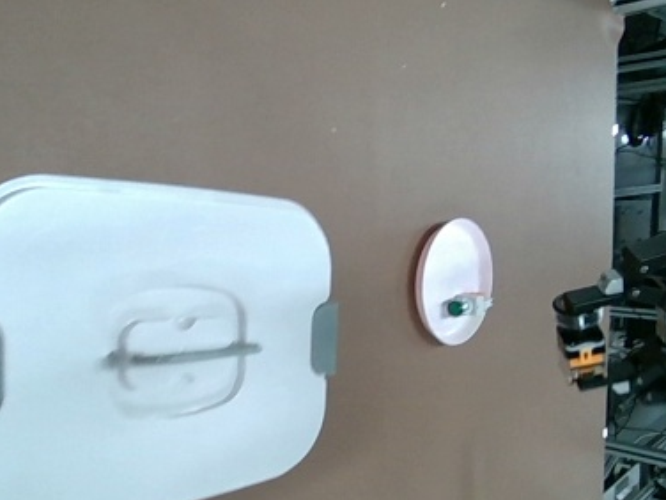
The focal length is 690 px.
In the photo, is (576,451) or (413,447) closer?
(413,447)

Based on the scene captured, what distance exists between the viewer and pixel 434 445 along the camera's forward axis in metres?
1.028

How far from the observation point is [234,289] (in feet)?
1.759

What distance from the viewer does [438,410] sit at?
1033 mm

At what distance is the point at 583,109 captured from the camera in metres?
1.357

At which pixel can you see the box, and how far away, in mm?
(126, 351), 461 mm

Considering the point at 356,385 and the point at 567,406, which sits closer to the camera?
the point at 356,385

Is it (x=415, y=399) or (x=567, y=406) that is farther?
(x=567, y=406)

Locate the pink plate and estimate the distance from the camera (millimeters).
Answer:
(443, 259), 1001 millimeters

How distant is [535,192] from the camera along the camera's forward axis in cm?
122.8

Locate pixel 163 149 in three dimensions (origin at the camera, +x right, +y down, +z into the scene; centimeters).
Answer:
(-16.4, -9.6, 66.2)

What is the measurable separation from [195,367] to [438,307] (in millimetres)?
553

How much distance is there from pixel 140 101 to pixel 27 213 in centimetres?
25.9

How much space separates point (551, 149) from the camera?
126.6 centimetres

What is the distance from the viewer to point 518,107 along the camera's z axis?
3.850 feet

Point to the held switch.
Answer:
(583,351)

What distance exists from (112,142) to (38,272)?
23.4cm

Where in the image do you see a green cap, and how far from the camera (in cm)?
[461, 307], 102.8 cm

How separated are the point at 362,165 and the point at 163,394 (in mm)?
479

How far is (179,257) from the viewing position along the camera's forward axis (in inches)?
19.57

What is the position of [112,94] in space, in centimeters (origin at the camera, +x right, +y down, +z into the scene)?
(-20.0, -14.0, 62.1)
